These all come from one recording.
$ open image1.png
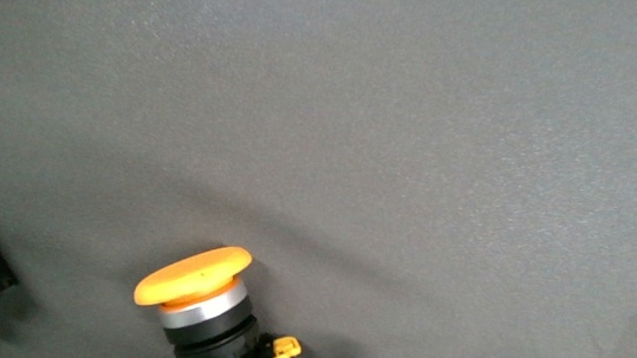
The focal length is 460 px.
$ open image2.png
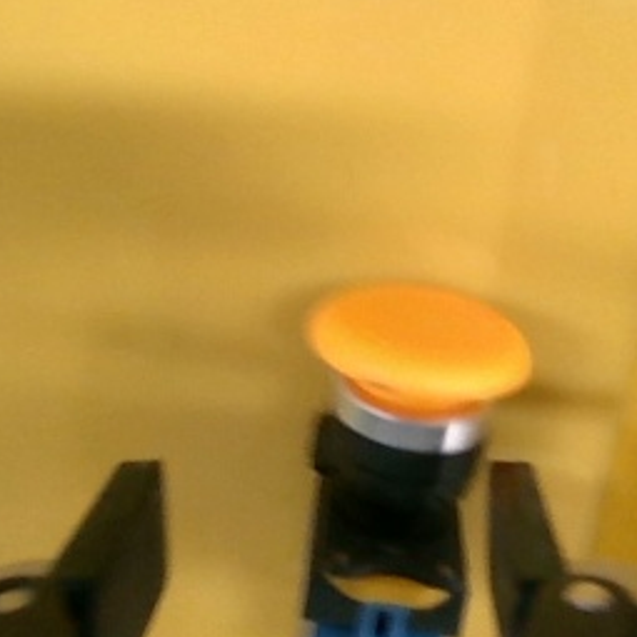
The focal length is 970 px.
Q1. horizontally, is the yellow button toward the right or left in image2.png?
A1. right

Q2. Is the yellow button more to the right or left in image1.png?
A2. left

